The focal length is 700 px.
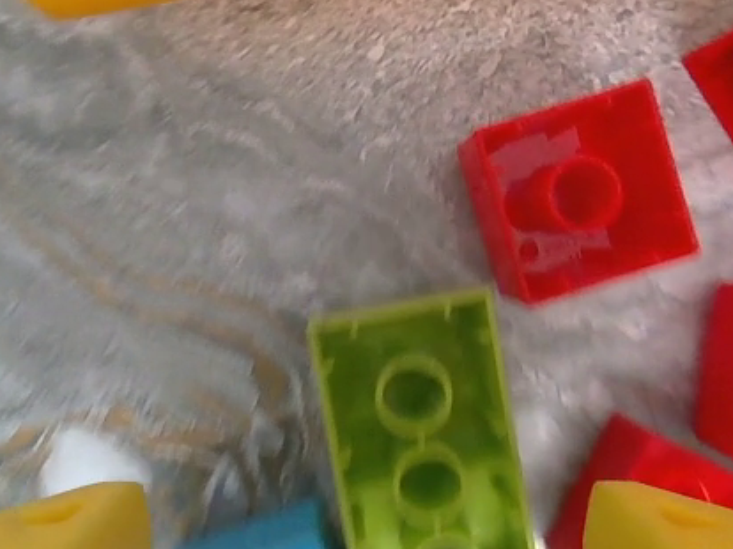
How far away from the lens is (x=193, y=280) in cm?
13.9

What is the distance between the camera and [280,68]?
5.42 inches

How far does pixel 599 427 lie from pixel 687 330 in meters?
0.027

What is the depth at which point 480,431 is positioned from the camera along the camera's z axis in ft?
0.399

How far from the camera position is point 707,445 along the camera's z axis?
143 mm

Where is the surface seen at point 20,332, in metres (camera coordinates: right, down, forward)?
(-0.070, 0.012, 0.138)

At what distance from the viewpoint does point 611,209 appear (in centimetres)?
11.9

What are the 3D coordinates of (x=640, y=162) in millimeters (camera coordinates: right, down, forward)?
(47, -19, 119)

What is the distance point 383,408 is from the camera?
0.393 ft

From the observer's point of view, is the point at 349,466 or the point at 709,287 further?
the point at 709,287

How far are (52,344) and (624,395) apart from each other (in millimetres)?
116

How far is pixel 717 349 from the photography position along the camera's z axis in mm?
137

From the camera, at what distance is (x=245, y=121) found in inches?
5.43

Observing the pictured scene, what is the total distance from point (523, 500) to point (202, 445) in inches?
2.50

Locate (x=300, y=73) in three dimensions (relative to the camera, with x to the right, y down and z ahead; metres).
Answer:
(-0.013, -0.040, 0.138)

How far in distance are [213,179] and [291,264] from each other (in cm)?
2.3

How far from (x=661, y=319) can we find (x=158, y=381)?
0.103 m

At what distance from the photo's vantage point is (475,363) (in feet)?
0.395

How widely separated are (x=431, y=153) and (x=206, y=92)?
4.6 centimetres

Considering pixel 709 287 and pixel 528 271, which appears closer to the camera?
pixel 528 271
